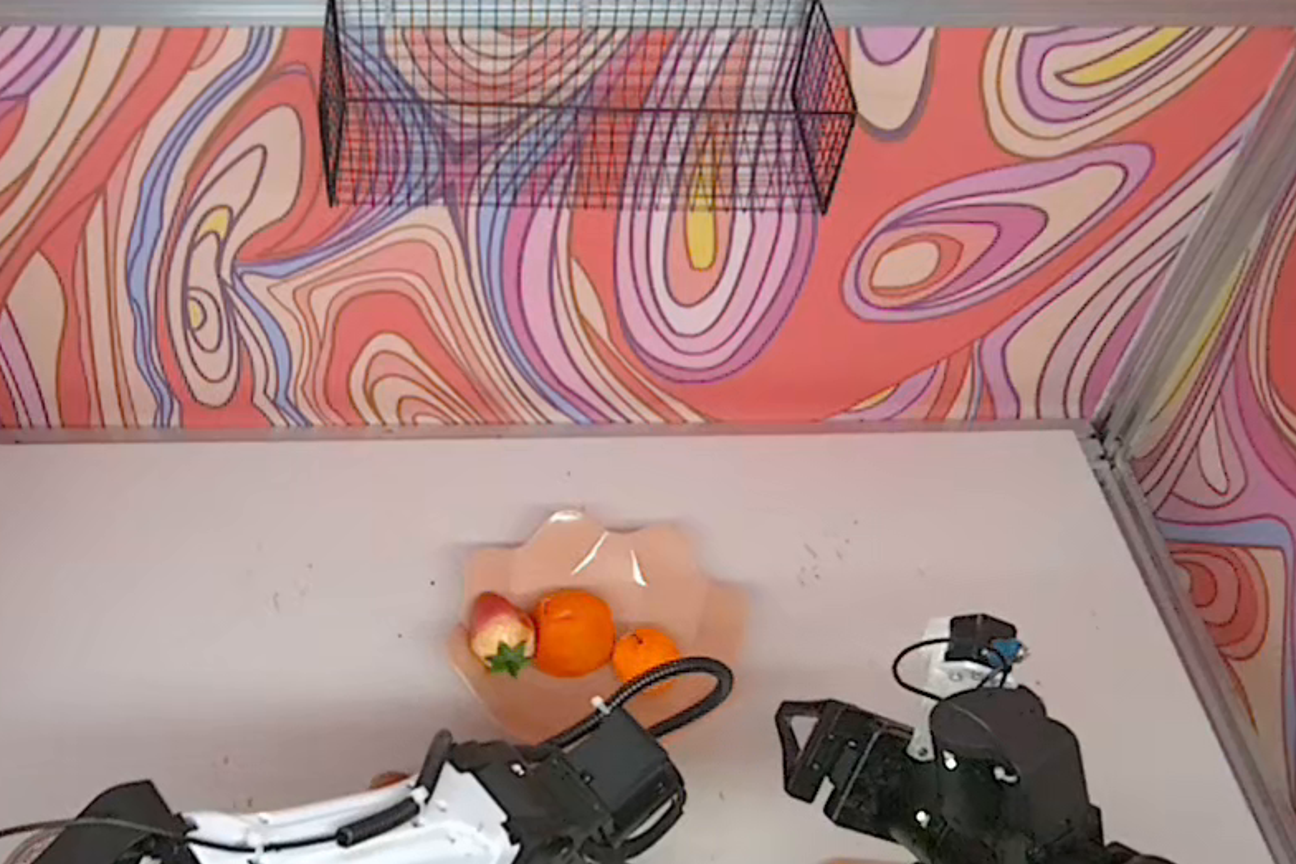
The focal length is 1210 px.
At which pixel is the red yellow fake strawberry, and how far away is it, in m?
(498, 633), 0.990 m
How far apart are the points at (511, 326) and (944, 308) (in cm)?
42.4
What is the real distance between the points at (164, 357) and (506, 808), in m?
0.75
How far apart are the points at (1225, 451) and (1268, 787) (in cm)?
30.4
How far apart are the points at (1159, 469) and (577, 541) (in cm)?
62.1
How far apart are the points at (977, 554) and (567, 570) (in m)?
0.40
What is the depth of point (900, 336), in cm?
120.1
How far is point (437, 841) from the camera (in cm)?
57.8
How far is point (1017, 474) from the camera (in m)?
1.22
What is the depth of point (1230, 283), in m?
1.11
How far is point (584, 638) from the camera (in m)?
1.01
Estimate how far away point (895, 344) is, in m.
1.21
